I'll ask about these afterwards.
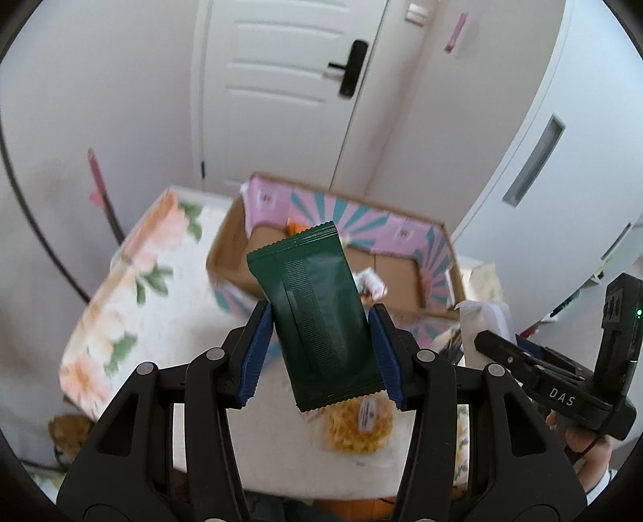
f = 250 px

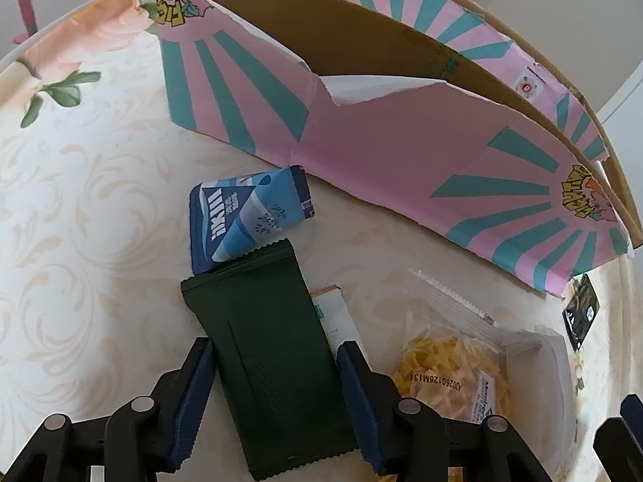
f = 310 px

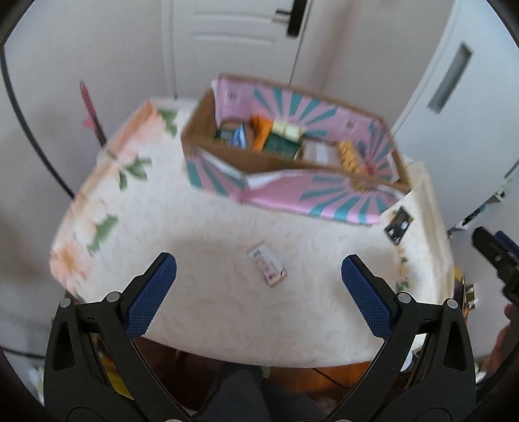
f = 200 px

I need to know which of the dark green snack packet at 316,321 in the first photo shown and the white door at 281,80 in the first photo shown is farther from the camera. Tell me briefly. It's the white door.
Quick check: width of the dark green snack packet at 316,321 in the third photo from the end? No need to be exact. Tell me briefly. It measures about 44mm.
